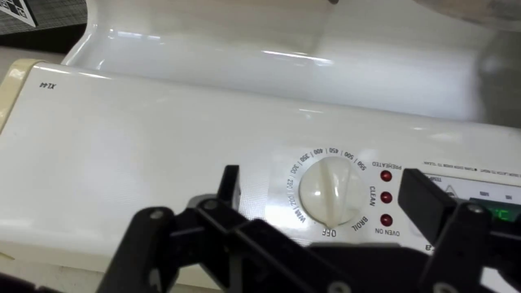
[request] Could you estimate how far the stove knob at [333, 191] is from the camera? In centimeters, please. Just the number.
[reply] 23.1
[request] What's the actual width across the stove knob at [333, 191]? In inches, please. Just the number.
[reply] 2.1
